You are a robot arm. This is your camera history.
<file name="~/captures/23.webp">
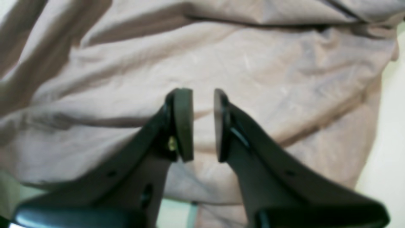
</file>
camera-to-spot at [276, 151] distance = 7 centimeters
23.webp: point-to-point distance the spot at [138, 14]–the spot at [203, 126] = 15 centimeters
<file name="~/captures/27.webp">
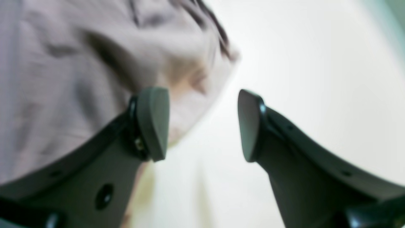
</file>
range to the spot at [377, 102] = 28 centimeters
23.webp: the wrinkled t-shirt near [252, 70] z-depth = 18 centimeters
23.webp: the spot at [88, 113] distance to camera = 18 centimeters
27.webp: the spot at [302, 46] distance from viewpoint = 25 centimeters
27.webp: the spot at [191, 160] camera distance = 19 centimeters
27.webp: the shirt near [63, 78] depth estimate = 18 centimeters
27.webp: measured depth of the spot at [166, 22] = 20 centimeters
